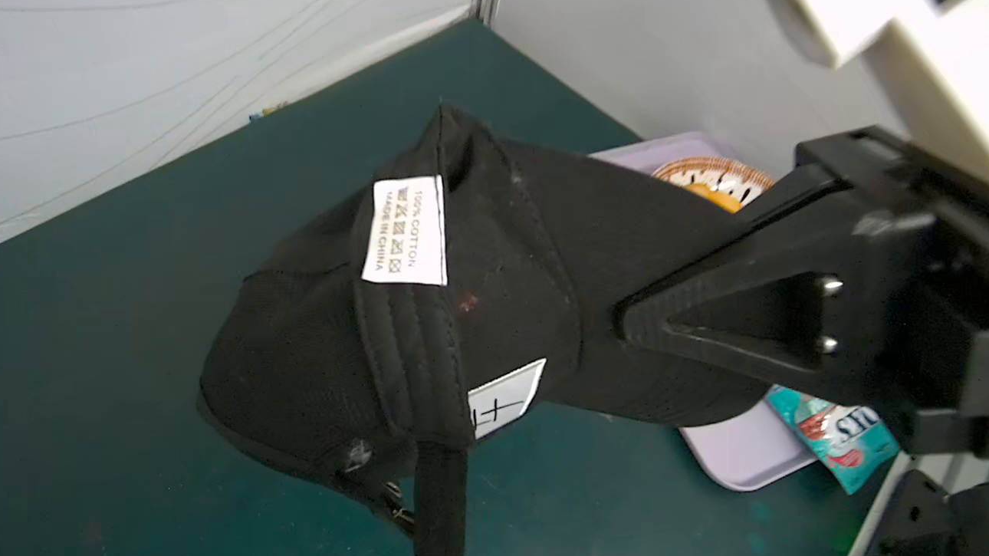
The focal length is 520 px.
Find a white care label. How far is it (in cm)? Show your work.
Position in the image: (403, 227)
Opposite edges: (404, 179), (404, 283)
Span in pixels = 283 - 179 = 104 px
True span ≈ 3.0 cm
Distance = focal length · true span / span in pixels = 520 · 3.0 / 104 = 15.0 cm
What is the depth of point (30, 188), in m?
0.51
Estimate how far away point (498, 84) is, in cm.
70.1
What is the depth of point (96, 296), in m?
0.48
